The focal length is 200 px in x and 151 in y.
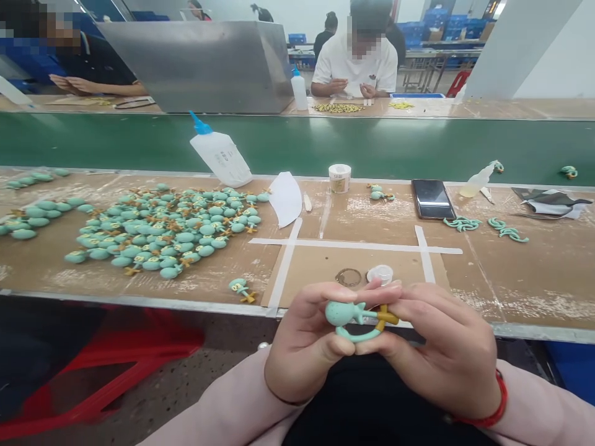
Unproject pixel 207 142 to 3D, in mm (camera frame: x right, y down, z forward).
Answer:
(-178, -218, 448)

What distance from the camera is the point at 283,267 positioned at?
35.6cm

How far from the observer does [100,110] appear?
1.249m

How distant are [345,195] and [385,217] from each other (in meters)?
0.125

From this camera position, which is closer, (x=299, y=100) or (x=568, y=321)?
(x=568, y=321)

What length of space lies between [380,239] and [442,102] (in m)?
1.172

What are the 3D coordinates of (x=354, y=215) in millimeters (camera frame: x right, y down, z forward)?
(126, -22, 416)

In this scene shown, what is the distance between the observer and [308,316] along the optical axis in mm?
153

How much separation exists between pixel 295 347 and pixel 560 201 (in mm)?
621

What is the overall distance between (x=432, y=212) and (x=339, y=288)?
36.2cm

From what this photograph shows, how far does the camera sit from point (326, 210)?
0.440 metres

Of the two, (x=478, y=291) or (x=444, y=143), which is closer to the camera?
(x=478, y=291)

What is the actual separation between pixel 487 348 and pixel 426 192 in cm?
42.3

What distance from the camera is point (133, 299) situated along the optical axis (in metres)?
0.378

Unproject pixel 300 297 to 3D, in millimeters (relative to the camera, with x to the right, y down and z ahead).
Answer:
(3, 75, 151)

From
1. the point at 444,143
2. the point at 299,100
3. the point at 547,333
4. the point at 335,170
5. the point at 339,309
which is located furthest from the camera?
the point at 444,143

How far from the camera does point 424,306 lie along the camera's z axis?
123 millimetres

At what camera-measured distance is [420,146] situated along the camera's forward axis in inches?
65.58

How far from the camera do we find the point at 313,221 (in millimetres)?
423

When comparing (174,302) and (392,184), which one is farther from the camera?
(392,184)

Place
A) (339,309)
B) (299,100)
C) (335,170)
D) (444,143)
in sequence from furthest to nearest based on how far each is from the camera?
(444,143)
(299,100)
(335,170)
(339,309)

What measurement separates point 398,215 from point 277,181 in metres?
0.333

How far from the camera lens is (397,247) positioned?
1.084 ft
